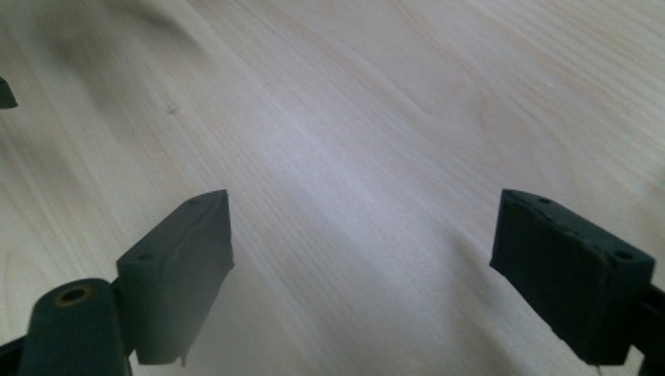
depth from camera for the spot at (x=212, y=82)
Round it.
15 cm

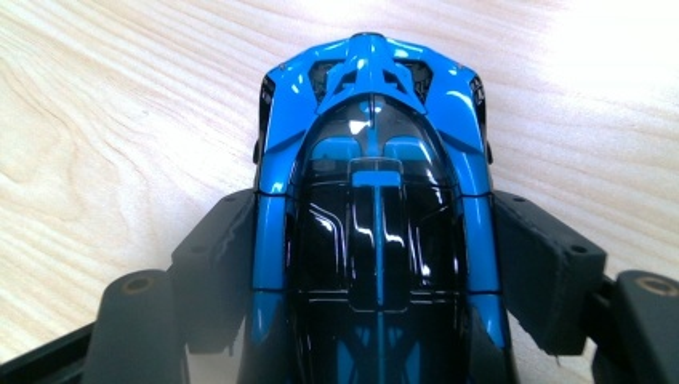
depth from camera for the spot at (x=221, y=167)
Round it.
13 cm

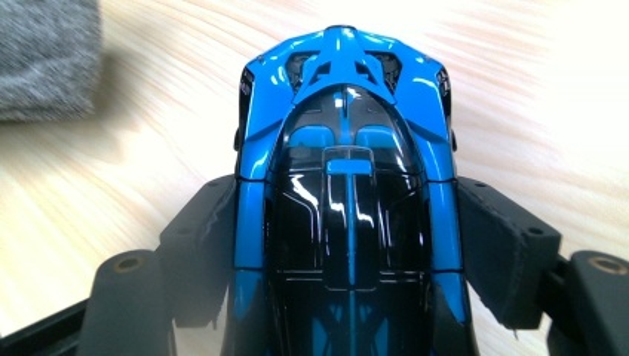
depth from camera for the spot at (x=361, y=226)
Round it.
8 cm

